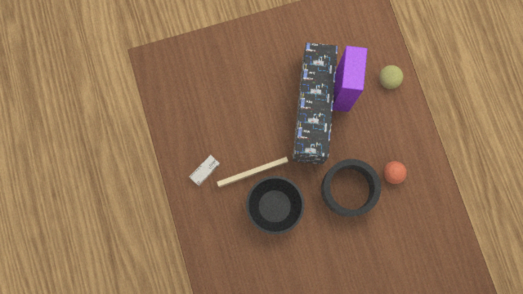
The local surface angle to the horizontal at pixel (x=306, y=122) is 0 deg.
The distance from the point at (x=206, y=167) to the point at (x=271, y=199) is 0.13 m.
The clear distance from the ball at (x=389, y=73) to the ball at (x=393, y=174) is 0.13 m.
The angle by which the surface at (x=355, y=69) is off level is 0 deg.
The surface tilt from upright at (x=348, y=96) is 0 deg.
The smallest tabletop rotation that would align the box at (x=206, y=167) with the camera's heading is 44 deg.
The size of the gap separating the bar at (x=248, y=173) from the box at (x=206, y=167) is 0.02 m.
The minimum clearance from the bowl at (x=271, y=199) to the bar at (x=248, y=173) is 0.02 m.
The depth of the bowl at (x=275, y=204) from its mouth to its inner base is 0.04 m.
